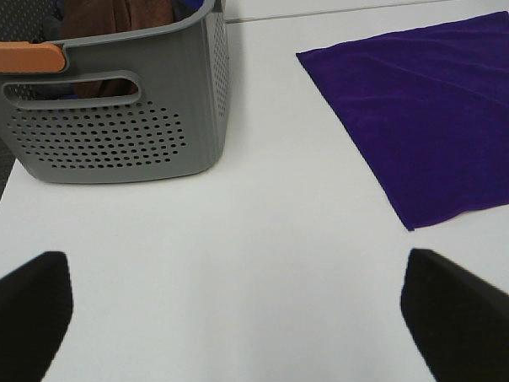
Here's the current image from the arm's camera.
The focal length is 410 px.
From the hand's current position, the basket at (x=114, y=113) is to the left.
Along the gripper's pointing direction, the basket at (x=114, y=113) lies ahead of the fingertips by 28.6 centimeters.
